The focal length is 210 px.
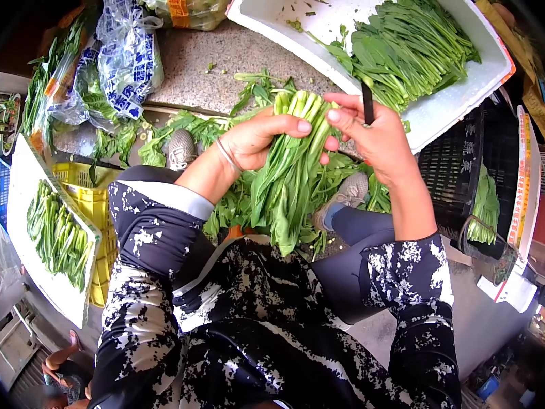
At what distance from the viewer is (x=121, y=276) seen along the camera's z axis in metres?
0.191

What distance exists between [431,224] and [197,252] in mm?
355

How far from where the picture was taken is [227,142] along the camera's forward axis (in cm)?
23.8

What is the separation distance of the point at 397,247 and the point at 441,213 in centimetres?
36.4

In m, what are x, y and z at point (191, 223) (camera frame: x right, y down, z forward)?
(-0.098, 0.022, 0.241)

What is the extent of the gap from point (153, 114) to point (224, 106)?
0.334m

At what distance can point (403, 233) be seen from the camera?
230 mm

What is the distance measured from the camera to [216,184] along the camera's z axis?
253 mm

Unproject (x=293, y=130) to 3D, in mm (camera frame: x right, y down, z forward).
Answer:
(21, -75, 204)

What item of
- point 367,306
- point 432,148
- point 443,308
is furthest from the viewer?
point 432,148

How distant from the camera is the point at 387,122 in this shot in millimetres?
189

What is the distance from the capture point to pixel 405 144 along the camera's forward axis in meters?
0.190

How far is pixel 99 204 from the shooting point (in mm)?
401

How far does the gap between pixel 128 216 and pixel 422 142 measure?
594 millimetres

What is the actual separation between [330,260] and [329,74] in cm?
40.1

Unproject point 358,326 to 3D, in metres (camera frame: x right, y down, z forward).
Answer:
(0.485, 0.687, 0.970)

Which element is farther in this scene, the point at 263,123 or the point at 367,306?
the point at 367,306

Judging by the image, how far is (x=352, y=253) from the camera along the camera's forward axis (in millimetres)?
377

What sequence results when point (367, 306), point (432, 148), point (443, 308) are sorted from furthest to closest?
point (432, 148) > point (367, 306) > point (443, 308)

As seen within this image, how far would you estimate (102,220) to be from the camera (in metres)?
0.423

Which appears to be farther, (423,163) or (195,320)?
(423,163)

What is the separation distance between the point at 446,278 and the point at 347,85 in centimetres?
40.9

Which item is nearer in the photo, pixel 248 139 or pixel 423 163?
pixel 248 139
